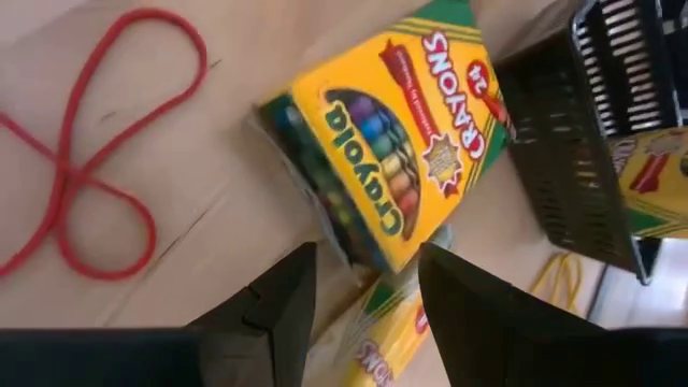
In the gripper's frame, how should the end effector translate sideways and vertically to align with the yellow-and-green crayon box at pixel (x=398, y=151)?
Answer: right by 1.0 cm, up by 2.7 cm
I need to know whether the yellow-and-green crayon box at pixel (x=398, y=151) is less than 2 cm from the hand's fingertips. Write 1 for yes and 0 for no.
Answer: 0
